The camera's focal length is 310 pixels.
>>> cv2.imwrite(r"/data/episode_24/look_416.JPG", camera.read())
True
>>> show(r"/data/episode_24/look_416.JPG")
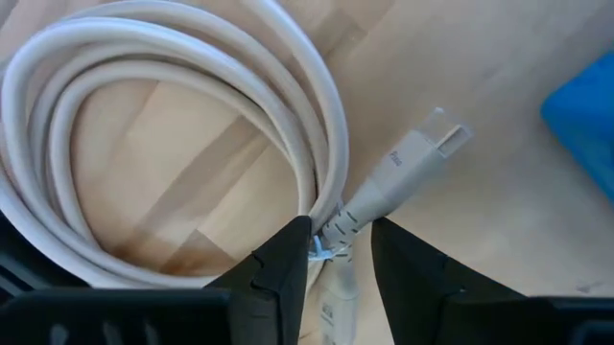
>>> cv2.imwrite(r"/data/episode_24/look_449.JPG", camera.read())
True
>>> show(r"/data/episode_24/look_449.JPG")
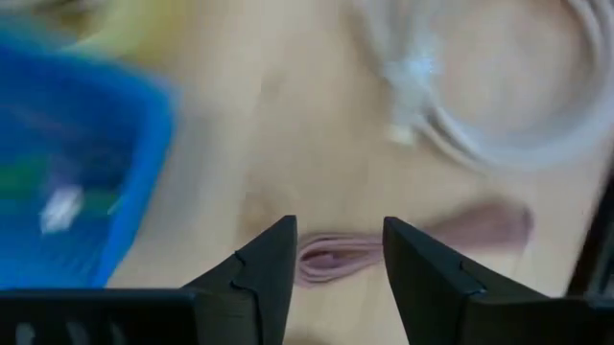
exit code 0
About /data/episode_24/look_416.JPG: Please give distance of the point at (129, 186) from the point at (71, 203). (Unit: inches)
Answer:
distance from the point at (129, 186) to the point at (71, 203) is roughly 1.0 in
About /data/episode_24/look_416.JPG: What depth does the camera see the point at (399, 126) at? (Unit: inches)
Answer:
Along the camera's viewing axis, the point at (399, 126) is 4.4 in out.
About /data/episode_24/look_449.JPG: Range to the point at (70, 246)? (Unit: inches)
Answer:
The camera is separated from the point at (70, 246) by 7.0 in.
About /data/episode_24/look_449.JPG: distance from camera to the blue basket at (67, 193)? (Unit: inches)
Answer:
Relative to the camera, the blue basket at (67, 193) sits at a depth of 7.0 in.
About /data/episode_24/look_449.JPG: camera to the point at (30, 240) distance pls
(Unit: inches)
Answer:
The camera is separated from the point at (30, 240) by 7.0 in.
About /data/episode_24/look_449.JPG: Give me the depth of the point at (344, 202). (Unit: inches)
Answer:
Along the camera's viewing axis, the point at (344, 202) is 7.9 in out.
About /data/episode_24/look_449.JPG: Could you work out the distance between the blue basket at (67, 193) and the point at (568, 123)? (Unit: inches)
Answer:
Straight-line distance, the blue basket at (67, 193) to the point at (568, 123): 12.4 in.
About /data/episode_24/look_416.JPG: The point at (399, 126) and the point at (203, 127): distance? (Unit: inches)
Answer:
In the real scene, the point at (399, 126) and the point at (203, 127) are separated by 2.9 in, point to point.
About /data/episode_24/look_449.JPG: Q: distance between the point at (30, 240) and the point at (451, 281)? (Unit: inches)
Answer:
The actual distance between the point at (30, 240) and the point at (451, 281) is close to 8.8 in.
